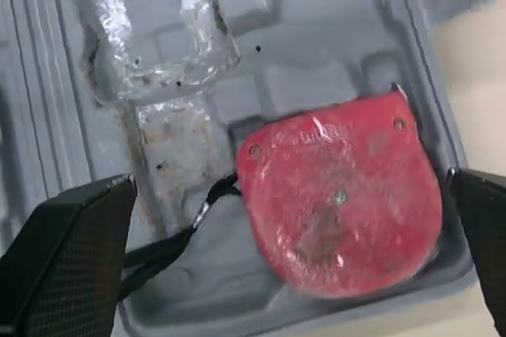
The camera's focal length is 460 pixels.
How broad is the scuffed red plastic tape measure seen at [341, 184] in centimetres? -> 5.9 cm
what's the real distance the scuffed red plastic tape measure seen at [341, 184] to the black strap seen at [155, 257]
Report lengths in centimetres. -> 6.3 cm
